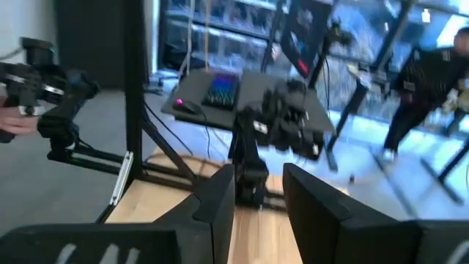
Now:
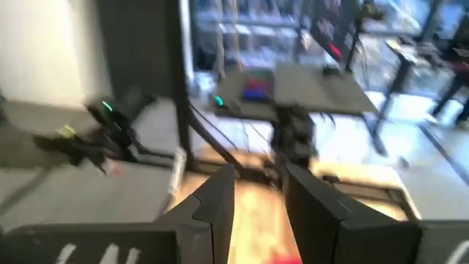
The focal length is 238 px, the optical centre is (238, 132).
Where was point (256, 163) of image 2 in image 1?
[209, 174]
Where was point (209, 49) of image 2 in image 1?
[176, 46]
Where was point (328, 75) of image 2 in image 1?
[293, 89]
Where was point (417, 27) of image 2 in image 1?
[371, 57]
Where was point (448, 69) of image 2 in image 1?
[397, 98]
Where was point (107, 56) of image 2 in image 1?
[59, 35]
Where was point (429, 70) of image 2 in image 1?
[379, 97]
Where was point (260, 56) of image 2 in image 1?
[229, 60]
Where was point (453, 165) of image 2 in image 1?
[391, 183]
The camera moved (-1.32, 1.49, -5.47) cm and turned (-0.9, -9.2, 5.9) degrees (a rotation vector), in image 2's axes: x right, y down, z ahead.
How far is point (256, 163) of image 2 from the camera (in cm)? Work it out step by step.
Same point in image 1: (209, 174)
Lens distortion: small
Without the rotation = (209, 174) rotated by (0.9, 9.2, -5.9) degrees = (252, 171)
Parallax in y = 171 − 163 = 8 px, too small to triangulate
Estimated depth ≈ 93.1 cm
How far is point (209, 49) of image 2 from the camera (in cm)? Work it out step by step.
Same point in image 1: (176, 46)
Lens distortion: small
Without the rotation = (176, 46) rotated by (0.9, 9.2, -5.9) degrees = (207, 49)
Parallax in x = 207 − 209 = -2 px, too small to triangulate
Estimated depth ≈ 370.5 cm
